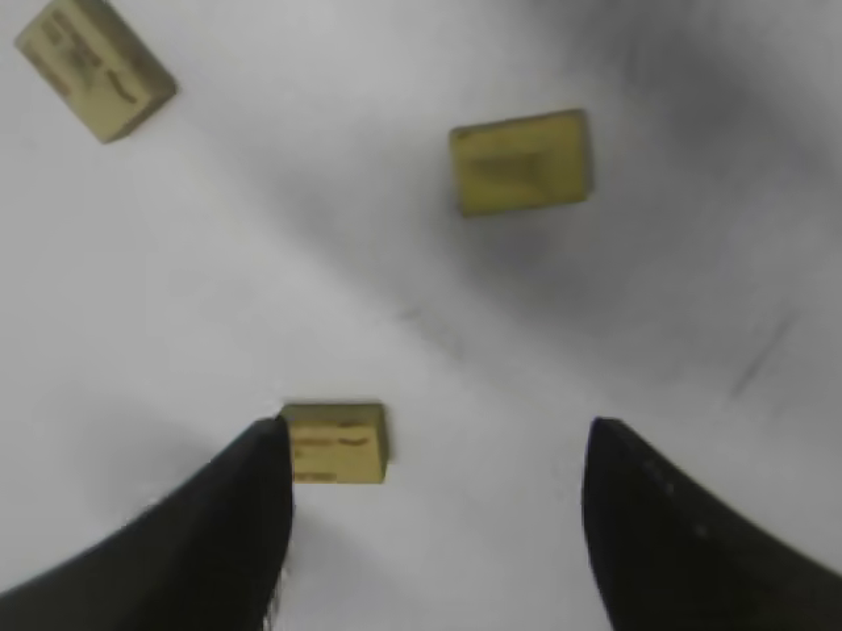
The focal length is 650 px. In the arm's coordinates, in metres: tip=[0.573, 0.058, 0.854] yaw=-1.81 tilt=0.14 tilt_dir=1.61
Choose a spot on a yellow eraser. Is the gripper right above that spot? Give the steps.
Yellow eraser: at (83, 49)
Where the gripper would land: (466, 312)
Gap right in the picture ~ -0.095 m
Gap up in the picture ~ 0.070 m
Picture right, in the arm's axes = (cos(yaw), sin(yaw)) = (cos(-1.81), sin(-1.81)) = (-0.237, -0.972)
Picture up, in the arm's axes = (-sin(yaw), cos(yaw)) = (0.972, -0.237)
Move = gap right * picture right + gap up * picture up = -0.095 * (-0.237, -0.972) + 0.070 * (0.972, -0.237) = (0.091, 0.076) m
New position = tip + move = (0.573, 0.058) + (0.091, 0.076) = (0.664, 0.134) m
Length of the move = sqrt(0.091**2 + 0.076**2) = 0.119 m
Lined up (within 0.02 m)? 0.119 >= 0.02, so no
